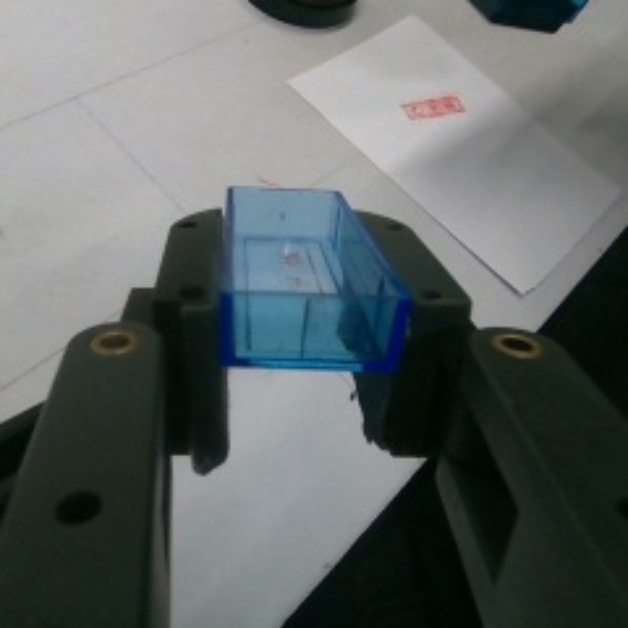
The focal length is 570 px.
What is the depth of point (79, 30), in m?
0.259
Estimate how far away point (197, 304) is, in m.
0.085
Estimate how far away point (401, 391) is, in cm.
9.0
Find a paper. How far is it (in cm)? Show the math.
Position in the image: (443, 132)
Edge pixels: (350, 50), (573, 245)
Span in the image = √((573 − 350)² + (245 − 50)²) = 296 px
Actual span ≈ 14.7 cm
Depth = focal length × actual span ÷ span in the image = 570 × 14.7 ÷ 296 = 28.3 cm
